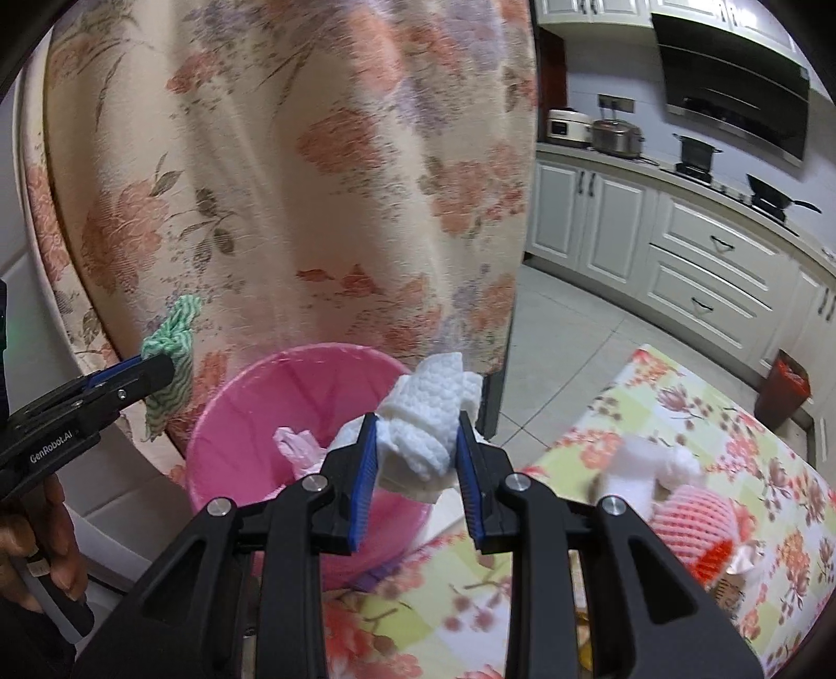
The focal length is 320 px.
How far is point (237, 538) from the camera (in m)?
0.058
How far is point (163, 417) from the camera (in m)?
0.155
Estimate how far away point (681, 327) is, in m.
1.238
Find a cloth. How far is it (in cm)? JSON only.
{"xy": [419, 413], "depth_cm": 11.2}
